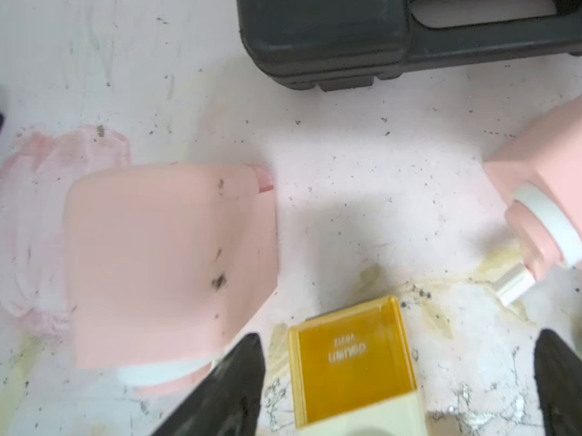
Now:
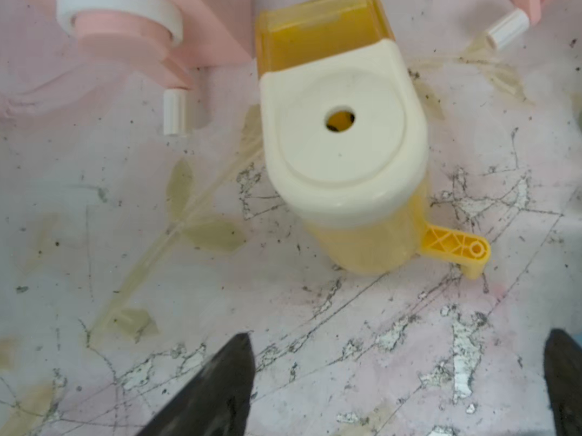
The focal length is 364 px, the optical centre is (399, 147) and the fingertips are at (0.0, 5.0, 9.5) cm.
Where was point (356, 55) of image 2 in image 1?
[382, 410]
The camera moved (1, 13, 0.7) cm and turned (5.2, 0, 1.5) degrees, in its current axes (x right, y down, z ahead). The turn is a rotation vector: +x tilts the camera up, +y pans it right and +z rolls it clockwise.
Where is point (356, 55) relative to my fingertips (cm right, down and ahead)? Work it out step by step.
In image 1: (382, 410)
Lens distortion: small
Corrected for the turn = (382, 410) rotated by (-5.2, 0, -1.5) degrees = (389, 464)
Shift in y = 464 − 55 = 409 px
Pixels from centre = 464 − 147 = 317 px
Depth = (focal length × move down − pixels from centre × move ahead) / shift = (364 × 13 − 317 × 0.7) / 409 = (4732 − 221.9) / 409 = 4510.1 / 409 = 11.0 cm
Right of the camera ≈ -1.3 cm
Down from the camera ≈ -2.6 cm
From the fingertips = (right, down, depth) − fingertips = (-1.3, -2.6, 11.0) − (0.0, 5.0, 9.5) = (-1.3, -7.6, 1.5) cm
Would the fingertips close on that exact spot? no
